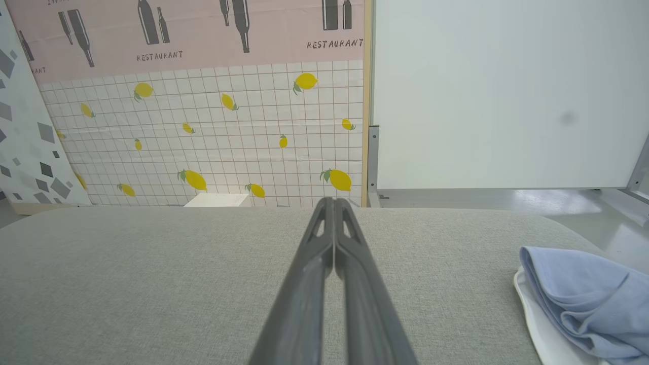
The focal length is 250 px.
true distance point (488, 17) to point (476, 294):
38.2 inches
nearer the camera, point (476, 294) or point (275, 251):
Point (476, 294)
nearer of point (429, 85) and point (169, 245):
Point (169, 245)
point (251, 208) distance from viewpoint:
19.0 inches
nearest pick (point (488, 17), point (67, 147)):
Point (488, 17)
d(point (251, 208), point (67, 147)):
44.8 inches
